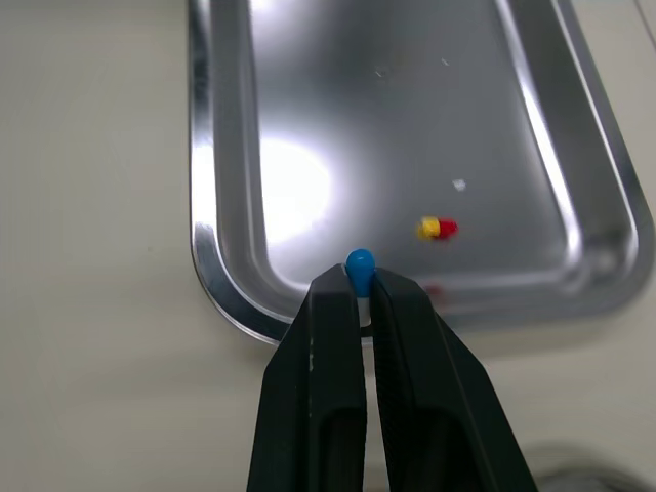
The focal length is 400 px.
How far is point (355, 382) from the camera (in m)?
0.06
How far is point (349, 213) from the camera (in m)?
0.19
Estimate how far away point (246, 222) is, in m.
0.18
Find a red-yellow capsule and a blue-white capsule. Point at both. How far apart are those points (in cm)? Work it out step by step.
Red-yellow capsule: at (438, 226), depth ≈ 19.1 cm
Blue-white capsule: at (359, 268), depth ≈ 9.9 cm
Offset in the image plane ≈ 4.8 cm
Depth offset = 19.1 - 9.9 = 9.2 cm
Total distance = sqrt(offset in the image plane^2 + depth offset^2) = sqrt(4.8^2 + 9.2^2) = 10.4 cm
